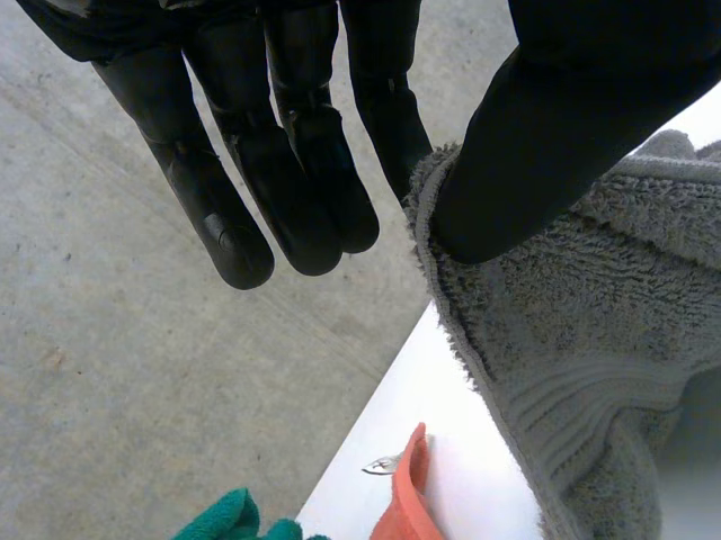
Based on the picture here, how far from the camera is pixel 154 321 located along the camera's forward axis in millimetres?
639

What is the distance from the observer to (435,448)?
483mm

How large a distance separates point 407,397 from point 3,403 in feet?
1.72

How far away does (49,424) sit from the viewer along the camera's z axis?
0.57 metres

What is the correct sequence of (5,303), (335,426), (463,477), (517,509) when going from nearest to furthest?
(517,509), (463,477), (5,303), (335,426)

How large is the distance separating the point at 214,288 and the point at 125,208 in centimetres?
17.3

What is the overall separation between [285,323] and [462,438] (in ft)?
1.15

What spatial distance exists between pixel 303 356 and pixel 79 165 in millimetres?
434

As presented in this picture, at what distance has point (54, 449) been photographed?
57.2cm

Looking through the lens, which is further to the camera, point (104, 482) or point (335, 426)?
point (335, 426)

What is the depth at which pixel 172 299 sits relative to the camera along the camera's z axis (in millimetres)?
652

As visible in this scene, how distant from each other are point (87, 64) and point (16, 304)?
14.57 inches

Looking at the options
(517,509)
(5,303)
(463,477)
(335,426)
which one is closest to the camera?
(517,509)

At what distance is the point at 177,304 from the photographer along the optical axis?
0.65 metres

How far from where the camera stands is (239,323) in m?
0.68

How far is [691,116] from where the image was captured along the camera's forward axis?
500 millimetres

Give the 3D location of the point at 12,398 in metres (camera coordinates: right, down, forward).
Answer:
(-0.450, 0.162, 0.565)

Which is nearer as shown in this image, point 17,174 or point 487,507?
point 487,507

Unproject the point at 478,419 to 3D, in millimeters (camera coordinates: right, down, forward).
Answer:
(120, 150, 454)

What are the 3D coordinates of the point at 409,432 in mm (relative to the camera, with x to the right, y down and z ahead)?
(60, 199, 551)

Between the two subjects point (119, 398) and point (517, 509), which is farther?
point (119, 398)

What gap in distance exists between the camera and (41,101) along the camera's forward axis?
2.068 feet

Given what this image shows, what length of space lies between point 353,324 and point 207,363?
9.36 inches
